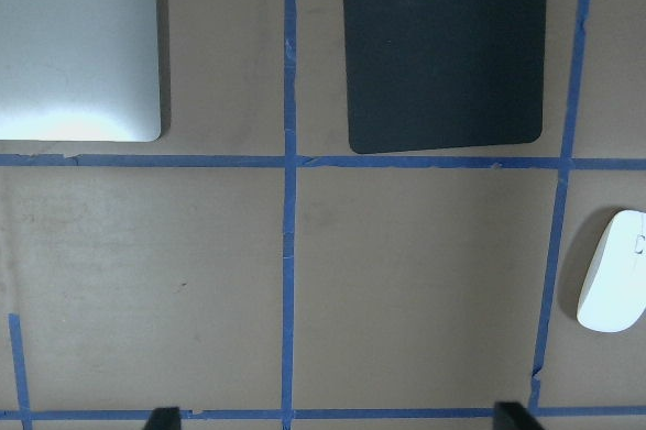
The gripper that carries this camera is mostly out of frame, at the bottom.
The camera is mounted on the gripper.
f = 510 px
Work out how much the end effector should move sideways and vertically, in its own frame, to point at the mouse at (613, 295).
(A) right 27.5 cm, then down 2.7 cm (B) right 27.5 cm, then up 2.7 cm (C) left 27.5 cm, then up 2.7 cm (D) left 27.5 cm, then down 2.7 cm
A
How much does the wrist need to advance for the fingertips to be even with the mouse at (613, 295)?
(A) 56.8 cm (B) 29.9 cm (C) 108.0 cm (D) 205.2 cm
B
